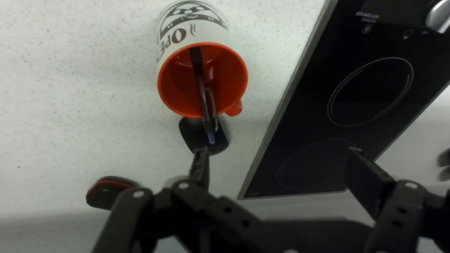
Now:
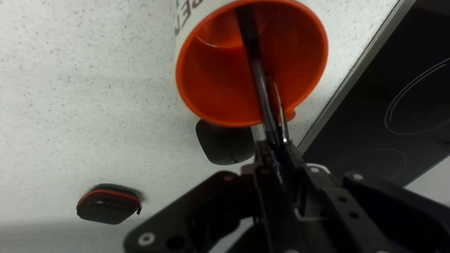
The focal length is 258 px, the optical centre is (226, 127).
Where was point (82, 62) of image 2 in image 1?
[93, 79]
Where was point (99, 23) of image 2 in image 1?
[106, 52]
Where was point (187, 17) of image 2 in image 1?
[162, 53]
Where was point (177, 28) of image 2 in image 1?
[157, 59]
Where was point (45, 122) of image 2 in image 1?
[64, 125]
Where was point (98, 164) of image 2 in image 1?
[103, 159]
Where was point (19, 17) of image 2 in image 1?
[52, 51]
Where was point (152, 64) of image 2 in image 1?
[143, 78]
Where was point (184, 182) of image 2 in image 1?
[173, 173]
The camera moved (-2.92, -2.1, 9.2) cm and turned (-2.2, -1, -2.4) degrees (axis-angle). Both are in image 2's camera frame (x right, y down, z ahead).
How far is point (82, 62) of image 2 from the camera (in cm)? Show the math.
In image 1: (93, 79)
Lens distortion: small
Without the rotation = (93, 79) rotated by (2.2, 1, 2.4) degrees = (100, 64)
Disparity in x = 100 - 82 = 18 px
Pixels from centre = 100 - 226 = -126 px
Depth = (focal length × move right - pixels from centre × move ahead) / disparity = (258 × (-2.92) - (-126) × 9.2) / 18 = (-753.36 - (-1159.2)) / 18 = 405.84 / 18 = 22.5 cm
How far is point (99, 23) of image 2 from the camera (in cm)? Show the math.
In image 1: (106, 52)
Lens distortion: small
Without the rotation = (106, 52) rotated by (2.2, 1, 2.4) degrees = (113, 37)
Disparity in x = 113 - 99 = 14 px
Pixels from centre = 113 - 226 = -113 px
Depth = (focal length × move right - pixels from centre × move ahead) / disparity = (258 × (-2.92) - (-113) × 9.2) / 14 = (-753.36 - (-1039.6)) / 14 = 286.24 / 14 = 20.4 cm
